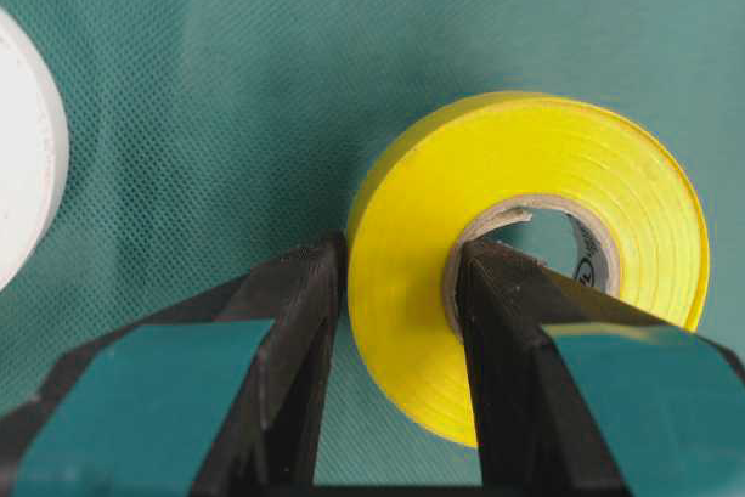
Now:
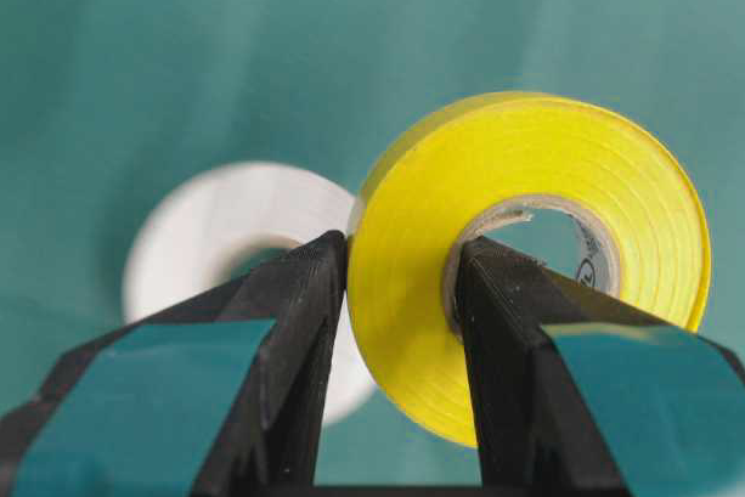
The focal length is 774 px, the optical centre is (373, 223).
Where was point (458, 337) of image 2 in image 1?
moved
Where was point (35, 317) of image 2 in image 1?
out of view
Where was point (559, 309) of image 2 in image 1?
on the gripper
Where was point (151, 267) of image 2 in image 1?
out of view
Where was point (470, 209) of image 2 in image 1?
moved
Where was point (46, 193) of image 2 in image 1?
out of view
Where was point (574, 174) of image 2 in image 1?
moved
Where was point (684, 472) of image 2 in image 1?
on the gripper
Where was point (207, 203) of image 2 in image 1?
out of view
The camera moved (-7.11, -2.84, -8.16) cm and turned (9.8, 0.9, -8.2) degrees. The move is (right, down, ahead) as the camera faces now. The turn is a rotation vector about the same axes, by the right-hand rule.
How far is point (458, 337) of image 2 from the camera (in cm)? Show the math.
In image 1: it moved, so can't triangulate
Depth by eye ≈ 14.1 cm
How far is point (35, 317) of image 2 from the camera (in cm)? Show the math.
In image 1: out of view, so can't triangulate
Depth by eye ≈ 22.4 cm
